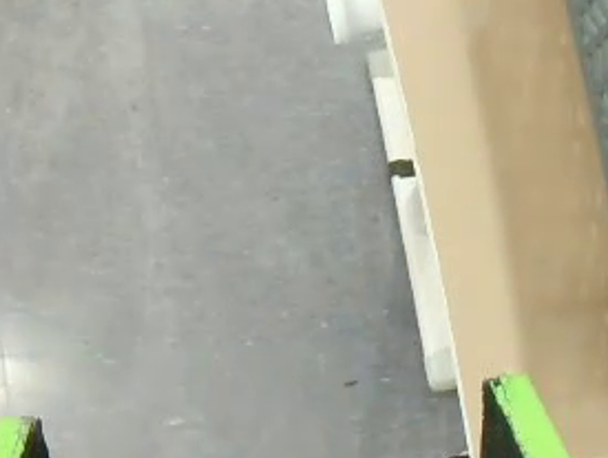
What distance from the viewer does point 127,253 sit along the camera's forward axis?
1.21 meters

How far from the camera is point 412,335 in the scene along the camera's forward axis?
1169 mm

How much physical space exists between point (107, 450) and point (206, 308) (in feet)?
0.90

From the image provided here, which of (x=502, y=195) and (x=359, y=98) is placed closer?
(x=502, y=195)

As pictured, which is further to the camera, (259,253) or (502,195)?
(259,253)

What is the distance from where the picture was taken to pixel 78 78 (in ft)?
4.06

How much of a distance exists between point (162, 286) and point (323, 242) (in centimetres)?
25.3

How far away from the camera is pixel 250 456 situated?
1167 mm

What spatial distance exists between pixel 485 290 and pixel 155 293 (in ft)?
3.06

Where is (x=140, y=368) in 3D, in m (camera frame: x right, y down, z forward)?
(-0.247, 0.214, 1.189)

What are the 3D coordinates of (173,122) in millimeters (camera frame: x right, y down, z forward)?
(-202, -164, 1220)

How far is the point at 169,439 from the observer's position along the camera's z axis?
1177 millimetres

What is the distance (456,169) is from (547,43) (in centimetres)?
6.8

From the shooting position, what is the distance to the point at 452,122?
1.053ft

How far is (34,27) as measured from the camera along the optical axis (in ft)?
4.10

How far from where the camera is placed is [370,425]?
116.1 centimetres

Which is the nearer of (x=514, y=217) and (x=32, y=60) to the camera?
(x=514, y=217)

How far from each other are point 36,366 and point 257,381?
35.1 centimetres

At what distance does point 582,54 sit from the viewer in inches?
12.31

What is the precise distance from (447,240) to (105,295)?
962 millimetres

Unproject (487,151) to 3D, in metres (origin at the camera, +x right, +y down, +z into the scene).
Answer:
(0.075, -0.031, 0.319)
